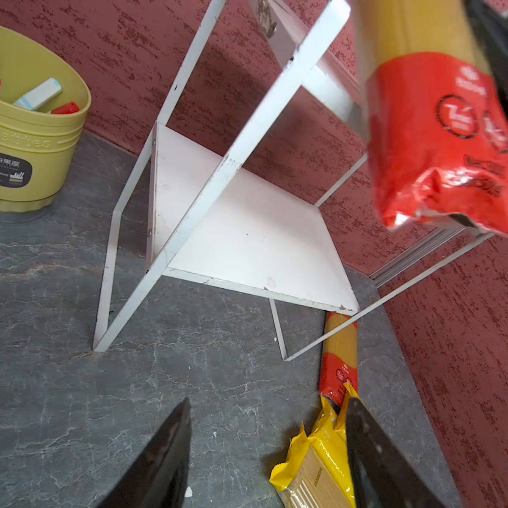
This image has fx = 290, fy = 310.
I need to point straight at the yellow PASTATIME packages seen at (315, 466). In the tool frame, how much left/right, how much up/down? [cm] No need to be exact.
right by 6 centimeters, then down by 32 centimeters
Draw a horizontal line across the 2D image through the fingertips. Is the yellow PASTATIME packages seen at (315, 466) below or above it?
below
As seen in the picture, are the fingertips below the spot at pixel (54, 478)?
no
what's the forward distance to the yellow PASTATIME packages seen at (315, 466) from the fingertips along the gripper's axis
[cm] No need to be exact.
15 centimeters
